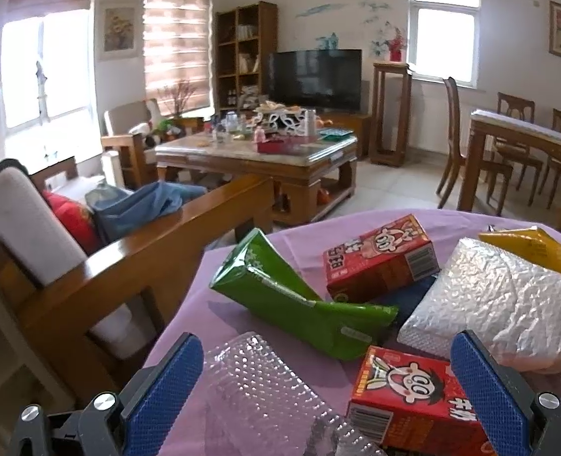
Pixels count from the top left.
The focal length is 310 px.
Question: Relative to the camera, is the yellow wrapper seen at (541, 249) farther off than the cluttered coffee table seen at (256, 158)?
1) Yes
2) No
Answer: 2

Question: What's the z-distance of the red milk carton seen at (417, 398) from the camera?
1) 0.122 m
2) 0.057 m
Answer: 1

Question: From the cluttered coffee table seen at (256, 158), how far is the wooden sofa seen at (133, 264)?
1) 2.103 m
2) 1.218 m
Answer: 2

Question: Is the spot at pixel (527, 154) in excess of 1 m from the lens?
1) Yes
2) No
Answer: 1

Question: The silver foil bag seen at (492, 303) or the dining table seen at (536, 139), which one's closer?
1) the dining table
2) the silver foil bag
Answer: 2

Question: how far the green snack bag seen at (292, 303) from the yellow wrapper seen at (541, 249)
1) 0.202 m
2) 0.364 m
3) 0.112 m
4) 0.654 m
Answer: 1

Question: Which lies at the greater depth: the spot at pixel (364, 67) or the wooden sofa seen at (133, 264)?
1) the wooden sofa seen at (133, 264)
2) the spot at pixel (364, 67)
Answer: 2

